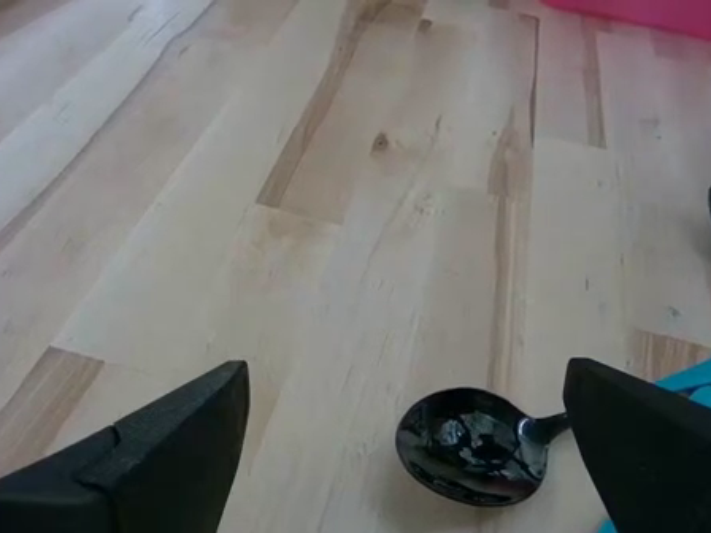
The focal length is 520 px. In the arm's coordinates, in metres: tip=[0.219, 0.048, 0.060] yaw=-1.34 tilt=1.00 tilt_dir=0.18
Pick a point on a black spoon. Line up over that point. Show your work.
Black spoon: pixel (468, 452)
Going straight down, the gripper lands at: (371, 487)
Error right in the image ≈ 0.027 m
Error up in the image ≈ 0.004 m
Image right, in the arm's axes = (cos(yaw), sin(yaw)) = (cos(-1.34), sin(-1.34)) = (0.229, -0.973)
Image up, in the arm's axes = (-sin(yaw), cos(yaw)) = (0.973, 0.229)
Move = error right × image right + error up × image up = 0.027 × (0.229, -0.973) + 0.004 × (0.973, 0.229) = (0.010, -0.025) m
New position = tip + move = (0.219, 0.048) + (0.010, -0.025) = (0.229, 0.023) m
Distance to move = √(0.010² + (-0.025)²) = 0.027 m
Lined up to begin with (within 0.02 m)? 0.027 ≥ 0.02, so no
